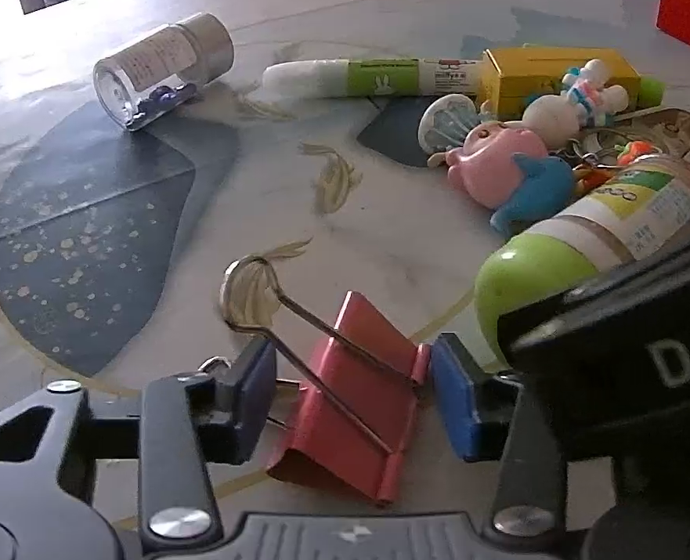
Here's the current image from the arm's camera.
**How much farther than the spot at pixel [608, 254] is the spot at pixel [177, 225] from the camera?
(1) 3 in (2) 2 in**
1

**Find the depth of the spot at pixel [371, 319].
(1) 12 in (2) 6 in**
2

**What depth does the camera see the spot at pixel [283, 58] at?
(1) 13 in (2) 6 in**
1

**Distance to the spot at pixel [161, 102] exceeds distance to the spot at pixel [348, 492] by how much?
(1) 9 in (2) 5 in**
2

**What's the depth to the spot at pixel [195, 211]?
(1) 6 in (2) 9 in (3) 14 in**
2

